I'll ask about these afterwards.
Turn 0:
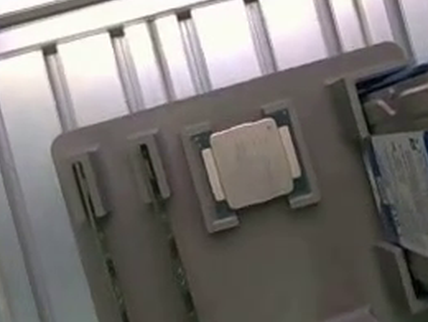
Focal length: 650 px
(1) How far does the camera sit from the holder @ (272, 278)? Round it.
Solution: 37 cm
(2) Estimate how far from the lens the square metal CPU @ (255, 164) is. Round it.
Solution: 35 cm
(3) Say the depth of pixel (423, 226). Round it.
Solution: 29 cm
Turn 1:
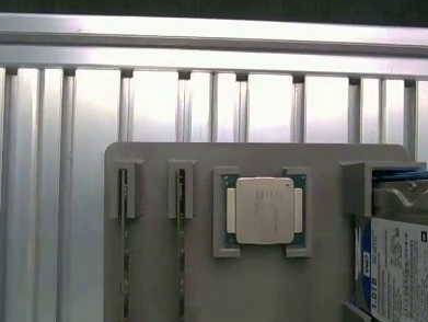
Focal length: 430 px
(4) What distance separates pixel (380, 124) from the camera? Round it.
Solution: 31 cm
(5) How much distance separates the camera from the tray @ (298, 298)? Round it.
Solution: 29 cm
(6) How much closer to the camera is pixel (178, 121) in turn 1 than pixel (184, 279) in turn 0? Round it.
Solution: 6 cm
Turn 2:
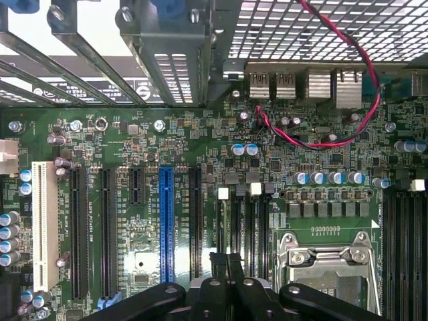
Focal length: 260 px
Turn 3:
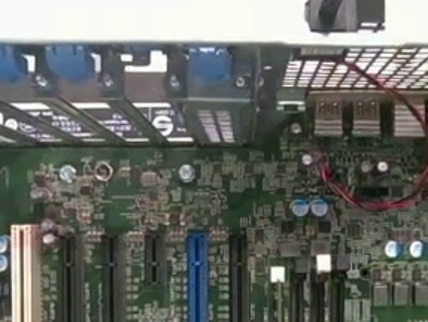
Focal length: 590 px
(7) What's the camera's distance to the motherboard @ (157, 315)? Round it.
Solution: 29 cm
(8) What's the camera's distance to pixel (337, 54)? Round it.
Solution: 16 cm
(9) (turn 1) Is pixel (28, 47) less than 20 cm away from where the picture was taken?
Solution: Nope
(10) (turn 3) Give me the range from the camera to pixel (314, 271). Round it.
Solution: 28 cm
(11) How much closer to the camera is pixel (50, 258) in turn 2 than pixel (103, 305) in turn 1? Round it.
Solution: 11 cm
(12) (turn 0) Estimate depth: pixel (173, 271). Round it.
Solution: 36 cm
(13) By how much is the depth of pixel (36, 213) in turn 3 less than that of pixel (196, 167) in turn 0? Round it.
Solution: 6 cm
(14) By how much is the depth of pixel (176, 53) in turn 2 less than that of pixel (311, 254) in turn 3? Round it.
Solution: 19 cm
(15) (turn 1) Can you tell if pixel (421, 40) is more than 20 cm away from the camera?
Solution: Yep
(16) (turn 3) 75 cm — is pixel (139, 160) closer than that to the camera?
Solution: Yep
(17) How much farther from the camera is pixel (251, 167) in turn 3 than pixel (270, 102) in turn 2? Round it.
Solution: 11 cm
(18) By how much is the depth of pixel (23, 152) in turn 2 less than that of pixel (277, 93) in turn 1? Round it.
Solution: 12 cm
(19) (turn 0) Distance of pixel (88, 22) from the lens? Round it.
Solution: 37 cm
